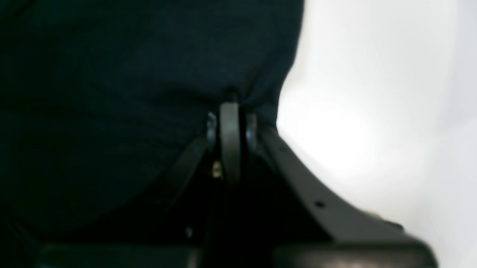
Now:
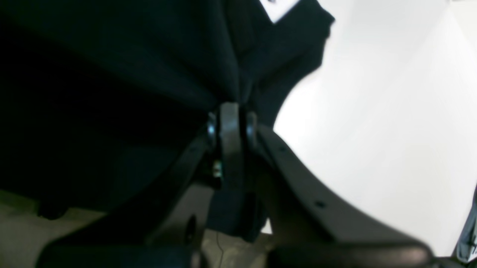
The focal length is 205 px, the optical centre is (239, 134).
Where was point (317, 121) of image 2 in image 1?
out of view
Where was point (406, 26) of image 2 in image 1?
out of view
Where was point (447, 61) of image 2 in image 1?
out of view
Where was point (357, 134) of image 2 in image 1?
out of view
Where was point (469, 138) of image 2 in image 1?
out of view
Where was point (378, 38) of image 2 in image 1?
[476, 189]
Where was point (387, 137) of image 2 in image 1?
out of view
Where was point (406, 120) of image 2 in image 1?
out of view
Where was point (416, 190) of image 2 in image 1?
out of view
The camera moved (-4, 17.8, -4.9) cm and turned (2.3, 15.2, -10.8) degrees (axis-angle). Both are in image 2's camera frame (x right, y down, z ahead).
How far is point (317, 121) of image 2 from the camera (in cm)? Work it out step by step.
Same point in image 1: out of view, so can't triangulate
Depth by eye ≈ 21.9 cm
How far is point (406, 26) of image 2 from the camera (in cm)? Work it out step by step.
Same point in image 1: out of view, so can't triangulate
Depth by eye ≈ 23.2 cm
